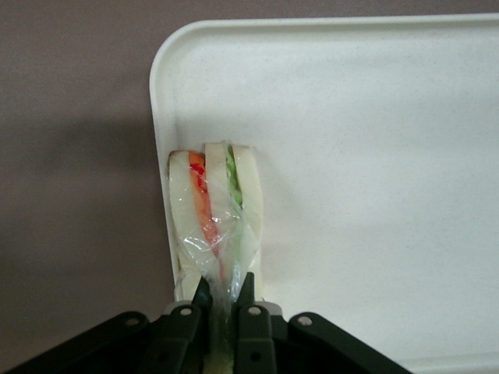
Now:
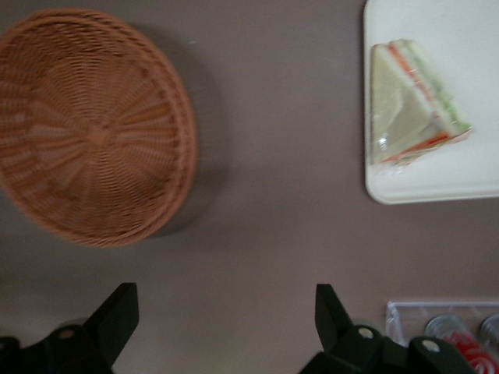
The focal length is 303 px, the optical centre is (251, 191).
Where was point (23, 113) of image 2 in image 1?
out of view
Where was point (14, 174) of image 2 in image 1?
out of view
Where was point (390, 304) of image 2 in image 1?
out of view
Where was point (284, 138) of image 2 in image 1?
[30, 302]
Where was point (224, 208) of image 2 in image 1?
out of view
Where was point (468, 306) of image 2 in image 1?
out of view
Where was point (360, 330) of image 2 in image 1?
on the gripper
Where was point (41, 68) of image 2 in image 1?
out of view
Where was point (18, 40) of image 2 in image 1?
out of view
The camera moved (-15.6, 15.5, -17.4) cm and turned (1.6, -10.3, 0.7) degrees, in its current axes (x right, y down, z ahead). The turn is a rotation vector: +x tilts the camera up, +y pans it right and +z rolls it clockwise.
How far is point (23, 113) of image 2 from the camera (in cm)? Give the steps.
In image 1: out of view, so can't triangulate
Estimated depth ~ 41.4 cm
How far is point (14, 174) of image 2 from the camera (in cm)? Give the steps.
In image 1: out of view, so can't triangulate
Estimated depth ~ 41.5 cm
